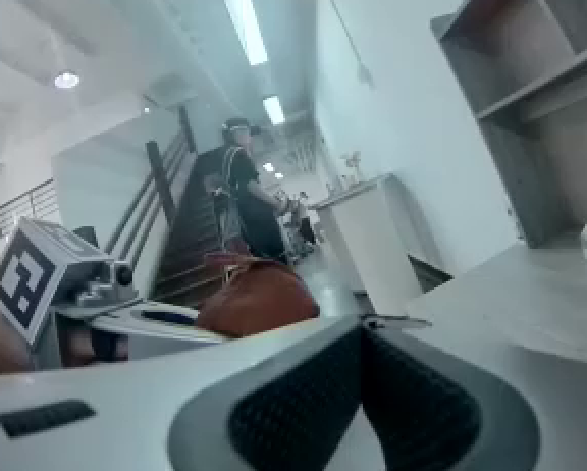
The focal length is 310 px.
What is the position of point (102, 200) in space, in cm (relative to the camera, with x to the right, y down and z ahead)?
(-225.6, -31.7, 348.1)

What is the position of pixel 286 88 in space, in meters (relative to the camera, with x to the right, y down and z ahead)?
(-0.159, -2.053, 4.042)

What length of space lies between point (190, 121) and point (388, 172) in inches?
139.69

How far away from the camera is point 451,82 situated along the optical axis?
32.47 inches

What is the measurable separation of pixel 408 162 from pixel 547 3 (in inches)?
51.76

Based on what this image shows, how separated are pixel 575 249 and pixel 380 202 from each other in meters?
1.222

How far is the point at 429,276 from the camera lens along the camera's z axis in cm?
205.0

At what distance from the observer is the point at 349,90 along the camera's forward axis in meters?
2.081

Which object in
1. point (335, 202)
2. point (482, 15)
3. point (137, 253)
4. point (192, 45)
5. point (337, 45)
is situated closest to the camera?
point (482, 15)

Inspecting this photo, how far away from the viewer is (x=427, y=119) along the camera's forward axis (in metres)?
1.117

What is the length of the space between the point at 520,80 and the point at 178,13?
276.5 cm

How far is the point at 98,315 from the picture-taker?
208 mm

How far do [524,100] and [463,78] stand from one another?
0.518 feet

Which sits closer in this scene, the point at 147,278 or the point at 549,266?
the point at 549,266

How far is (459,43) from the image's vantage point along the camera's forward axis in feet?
1.836

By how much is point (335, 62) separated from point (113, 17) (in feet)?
6.649

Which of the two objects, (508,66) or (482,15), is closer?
(482,15)

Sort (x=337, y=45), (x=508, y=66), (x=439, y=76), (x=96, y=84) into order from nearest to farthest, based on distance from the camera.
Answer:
(x=508, y=66)
(x=439, y=76)
(x=337, y=45)
(x=96, y=84)

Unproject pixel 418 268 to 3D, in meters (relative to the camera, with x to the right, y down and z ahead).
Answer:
(0.954, 0.281, 2.279)

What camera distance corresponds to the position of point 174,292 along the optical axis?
382.6 centimetres

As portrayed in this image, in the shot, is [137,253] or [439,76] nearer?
[439,76]

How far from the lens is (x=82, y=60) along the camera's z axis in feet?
8.390

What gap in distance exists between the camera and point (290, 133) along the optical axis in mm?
4220
